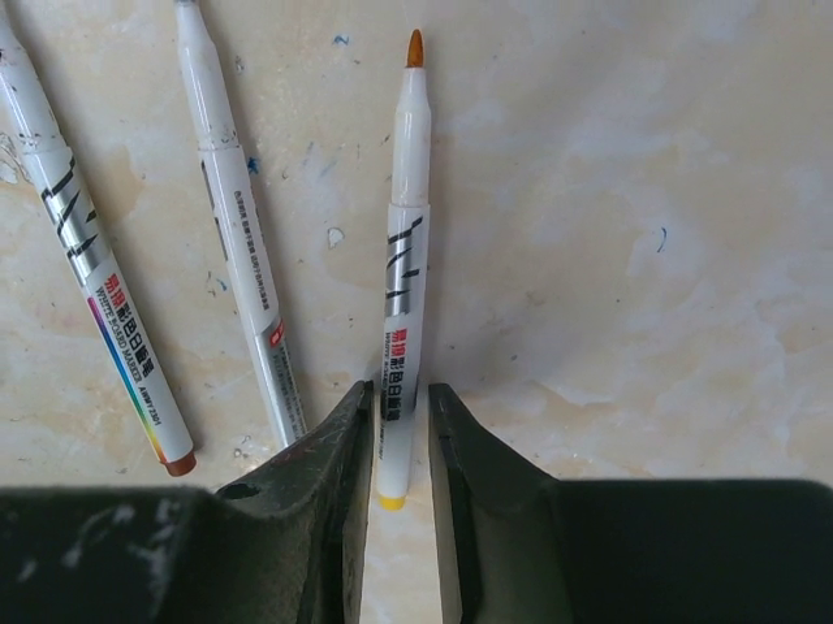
Prompt: What distance is the thin white pen barrel seen at (47,156) from the robot's fingertips? I need it in cm. Digits only.
Response: 10.4

Prompt: Find: distance between gripper tips and the yellow cap. I need it in cm. Digits only.
Response: 4.2

